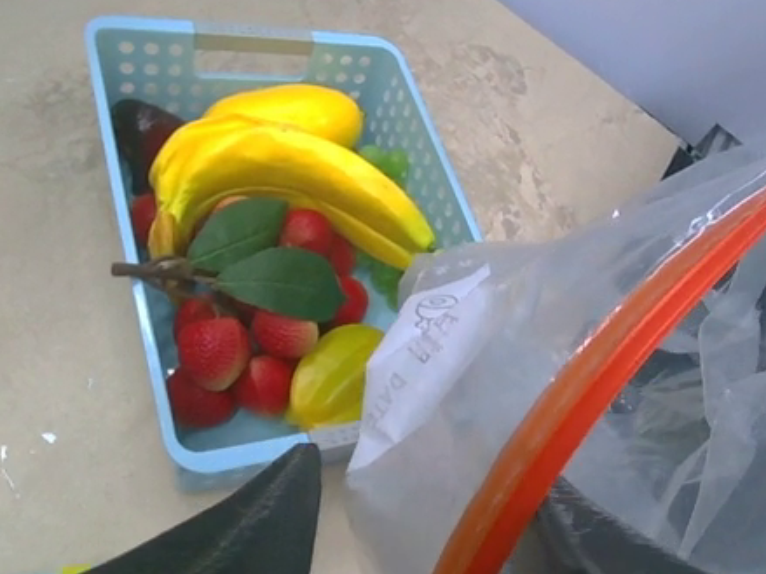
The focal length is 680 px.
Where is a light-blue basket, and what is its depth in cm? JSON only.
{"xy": [147, 58], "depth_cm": 43.0}
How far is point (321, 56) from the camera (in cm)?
47.9
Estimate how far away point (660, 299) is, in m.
0.11
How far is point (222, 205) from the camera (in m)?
0.40
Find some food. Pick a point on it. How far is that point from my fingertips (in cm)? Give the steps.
Where the fingertips would meet: at (410, 457), depth ≈ 14.8 cm
Food: at (213, 346), depth ≈ 34.7 cm
Ahead = object depth - fingertip depth = 34.7 - 14.8 = 19.9 cm
Right of the fingertips ≈ -11.2 cm
Down from the fingertips ≈ -2.3 cm
Distance = √(ahead² + right² + down²) = √(19.9² + (-11.2)² + (-2.3)²) = 23.0 cm
